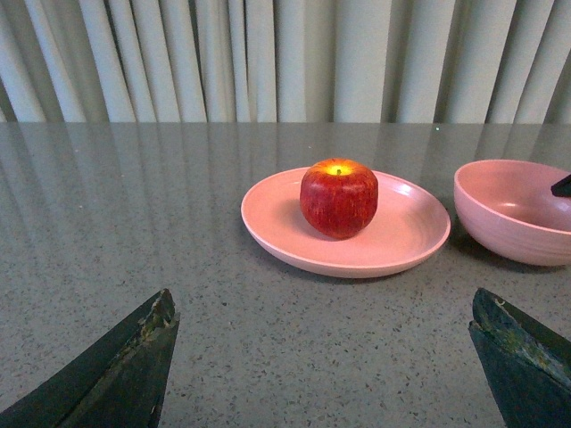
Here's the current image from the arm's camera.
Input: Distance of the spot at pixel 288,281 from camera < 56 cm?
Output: yes
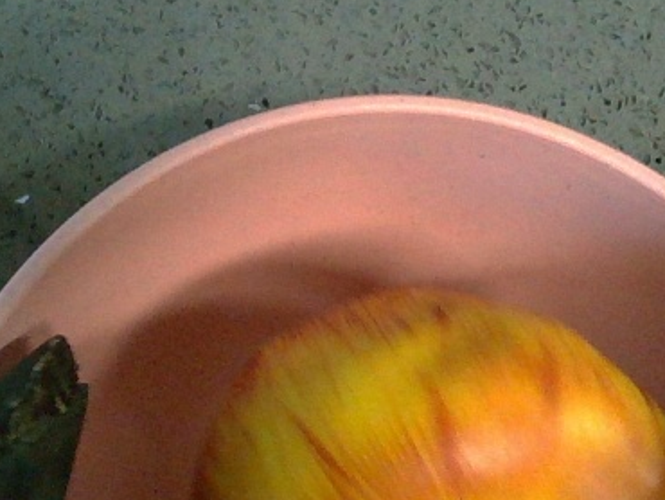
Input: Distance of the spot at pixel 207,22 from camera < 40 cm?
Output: yes
